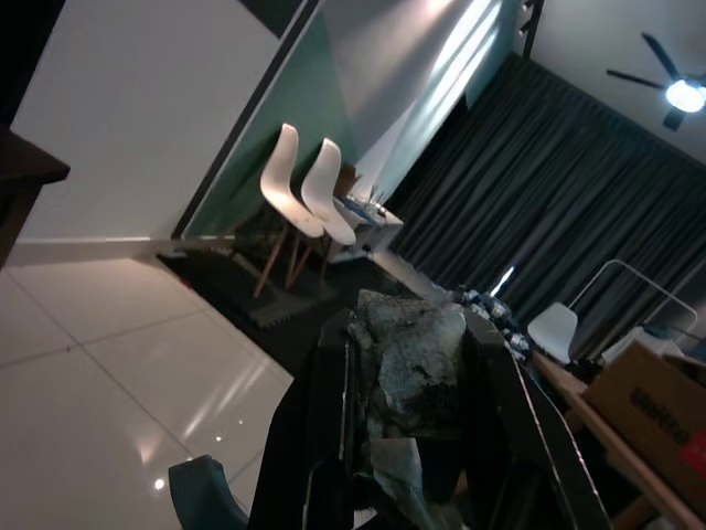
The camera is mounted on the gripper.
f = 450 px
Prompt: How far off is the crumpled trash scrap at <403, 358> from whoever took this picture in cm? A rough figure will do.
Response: 9 cm

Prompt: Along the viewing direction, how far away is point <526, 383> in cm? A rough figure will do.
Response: 8 cm

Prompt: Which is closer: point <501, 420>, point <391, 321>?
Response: point <501, 420>

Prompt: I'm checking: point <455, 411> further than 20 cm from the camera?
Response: no

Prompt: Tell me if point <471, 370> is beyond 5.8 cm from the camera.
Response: yes

